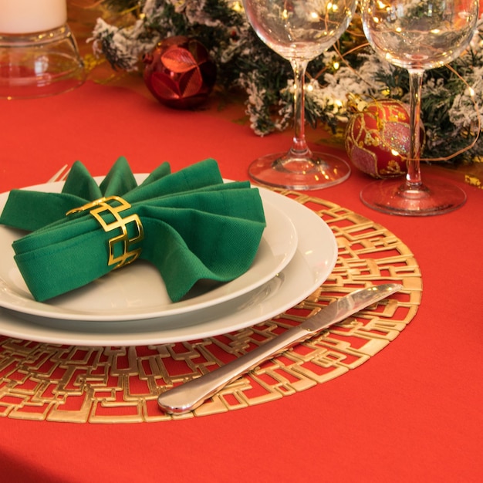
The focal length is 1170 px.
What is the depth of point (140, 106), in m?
1.258
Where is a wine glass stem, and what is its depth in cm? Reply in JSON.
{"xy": [413, 130], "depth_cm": 95.3}
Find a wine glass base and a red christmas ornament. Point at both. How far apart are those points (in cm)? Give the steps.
Wine glass base: at (413, 197), depth ≈ 95.5 cm
Red christmas ornament: at (379, 137), depth ≈ 98.9 cm
Offset across the image ≈ 5.7 cm
Depth offset = 98.9 − 95.5 = 3.4 cm
Straight-line distance = √(offset across the image² + depth offset²) = √(5.7² + 3.4²) = 6.6 cm
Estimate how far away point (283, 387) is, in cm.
72.0
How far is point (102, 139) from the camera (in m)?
1.159
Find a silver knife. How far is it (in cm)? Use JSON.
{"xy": [271, 348], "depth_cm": 73.5}
